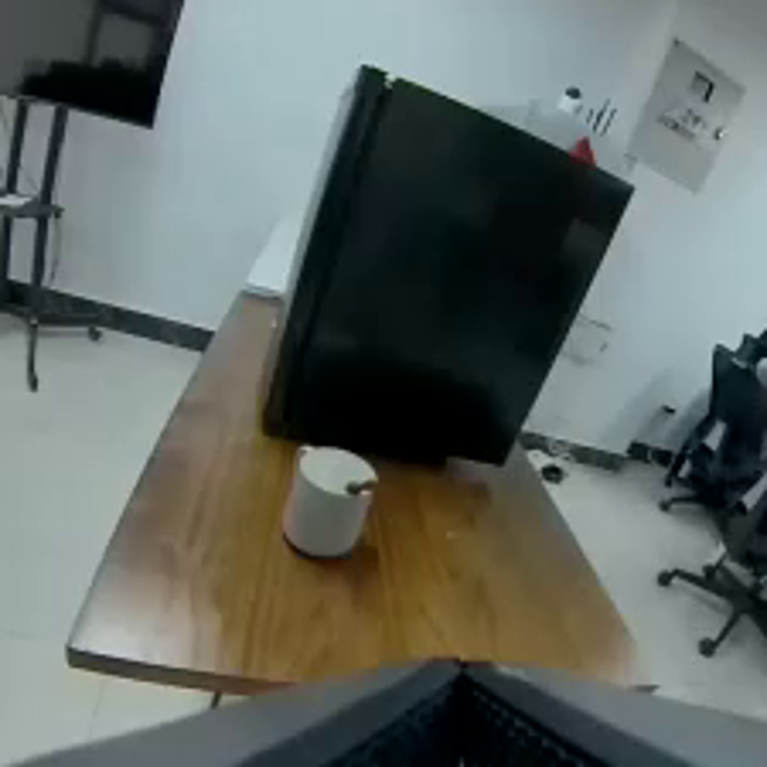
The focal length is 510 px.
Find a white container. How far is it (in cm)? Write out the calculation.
Location: (328, 506)
Opposite edges: (288, 494), (367, 514)
Apparent size = √((367 − 288)² + (514 − 494)²) = 81 px
Real size ≈ 8.2 cm
Distance = focal length × real size / apparent size = 510 × 8.2 / 81 = 51.6 cm
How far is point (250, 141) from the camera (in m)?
1.94
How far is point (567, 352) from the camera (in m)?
2.47
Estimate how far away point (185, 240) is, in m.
2.09
